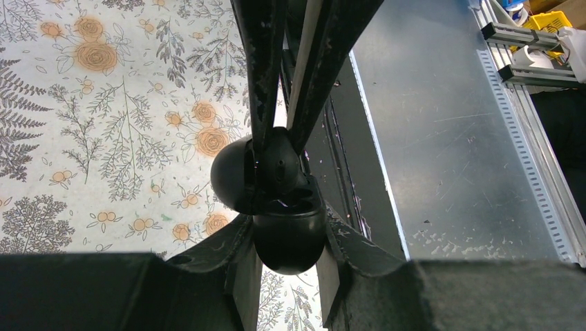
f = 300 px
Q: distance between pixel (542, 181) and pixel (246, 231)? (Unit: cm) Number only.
71.3
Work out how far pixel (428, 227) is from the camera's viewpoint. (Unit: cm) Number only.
45.3
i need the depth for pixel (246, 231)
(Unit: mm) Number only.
99
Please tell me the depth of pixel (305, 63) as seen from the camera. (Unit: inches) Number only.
3.1
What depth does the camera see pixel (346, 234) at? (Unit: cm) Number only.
9.6
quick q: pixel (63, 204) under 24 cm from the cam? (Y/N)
N
